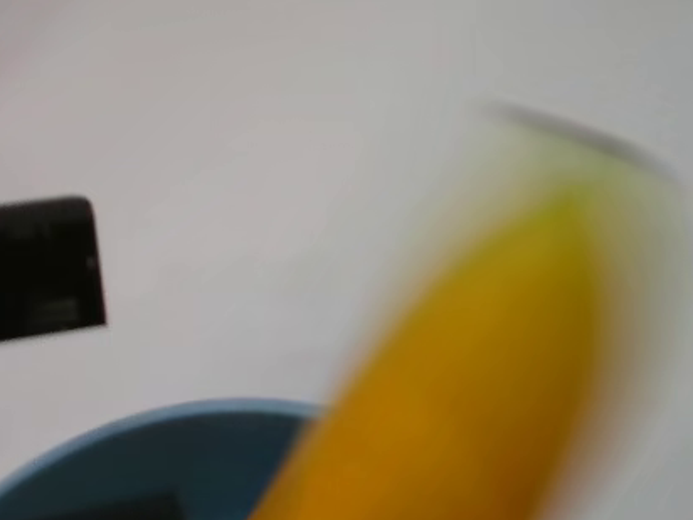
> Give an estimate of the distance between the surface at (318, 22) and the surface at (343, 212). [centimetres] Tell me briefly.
Measured in 3D, the distance from the surface at (318, 22) to the surface at (343, 212) is 13.6 centimetres.
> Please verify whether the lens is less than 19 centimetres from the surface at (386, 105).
No
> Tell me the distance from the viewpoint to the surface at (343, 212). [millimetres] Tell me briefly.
The surface at (343, 212) appears at a camera distance of 392 millimetres.
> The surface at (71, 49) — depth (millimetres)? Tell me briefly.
The surface at (71, 49) sits 497 millimetres from the camera.
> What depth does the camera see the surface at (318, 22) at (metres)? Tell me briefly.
The surface at (318, 22) appears at a camera distance of 0.488 metres.
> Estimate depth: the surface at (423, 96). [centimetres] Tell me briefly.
The distance between the lens and the surface at (423, 96) is 43.7 centimetres.
